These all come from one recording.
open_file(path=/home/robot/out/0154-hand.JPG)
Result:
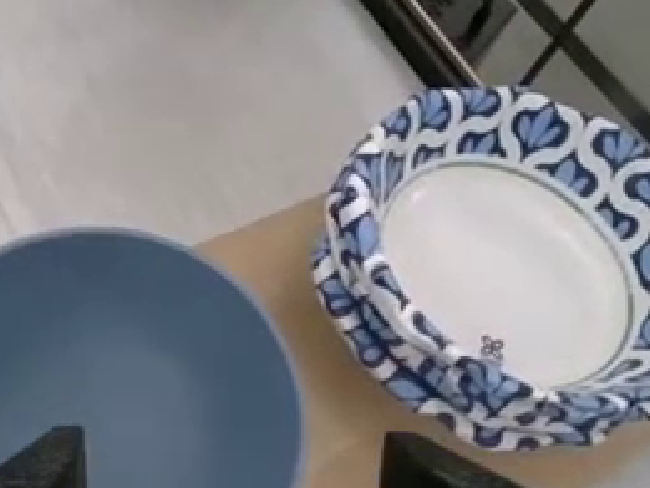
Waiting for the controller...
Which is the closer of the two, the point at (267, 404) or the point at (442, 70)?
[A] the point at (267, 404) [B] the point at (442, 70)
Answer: [A] the point at (267, 404)
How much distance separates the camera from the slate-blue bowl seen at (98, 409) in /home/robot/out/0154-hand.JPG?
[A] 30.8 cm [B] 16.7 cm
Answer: [A] 30.8 cm
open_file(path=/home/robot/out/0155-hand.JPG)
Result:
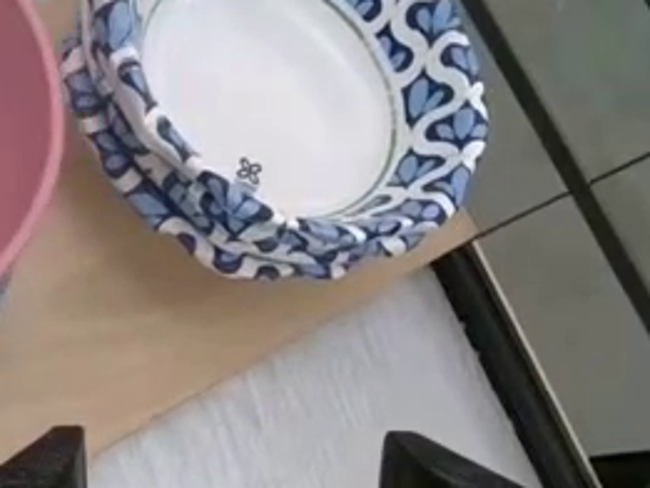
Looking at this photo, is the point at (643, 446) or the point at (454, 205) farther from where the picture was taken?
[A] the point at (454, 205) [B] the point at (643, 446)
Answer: [B] the point at (643, 446)
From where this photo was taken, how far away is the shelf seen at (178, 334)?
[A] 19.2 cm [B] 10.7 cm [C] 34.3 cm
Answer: [C] 34.3 cm
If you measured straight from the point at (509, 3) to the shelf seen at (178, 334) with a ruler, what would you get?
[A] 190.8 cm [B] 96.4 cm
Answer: [A] 190.8 cm
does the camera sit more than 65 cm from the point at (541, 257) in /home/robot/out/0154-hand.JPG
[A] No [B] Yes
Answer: [A] No
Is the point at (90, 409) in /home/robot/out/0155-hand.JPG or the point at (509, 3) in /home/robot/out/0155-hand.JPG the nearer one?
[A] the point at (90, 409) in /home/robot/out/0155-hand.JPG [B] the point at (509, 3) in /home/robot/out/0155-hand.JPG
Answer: [A] the point at (90, 409) in /home/robot/out/0155-hand.JPG
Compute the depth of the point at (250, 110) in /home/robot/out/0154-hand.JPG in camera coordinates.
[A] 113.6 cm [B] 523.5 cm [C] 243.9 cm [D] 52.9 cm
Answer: [D] 52.9 cm
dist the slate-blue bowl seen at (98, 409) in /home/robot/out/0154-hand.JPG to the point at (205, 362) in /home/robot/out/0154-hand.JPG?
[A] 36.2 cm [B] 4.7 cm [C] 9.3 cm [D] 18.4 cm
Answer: [B] 4.7 cm
